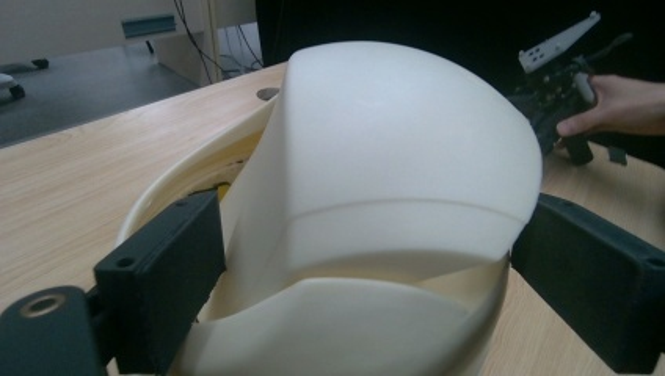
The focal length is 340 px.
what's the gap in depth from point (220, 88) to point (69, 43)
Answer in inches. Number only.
26.3
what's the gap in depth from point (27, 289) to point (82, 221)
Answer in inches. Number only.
2.0
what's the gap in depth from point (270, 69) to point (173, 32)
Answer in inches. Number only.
33.2
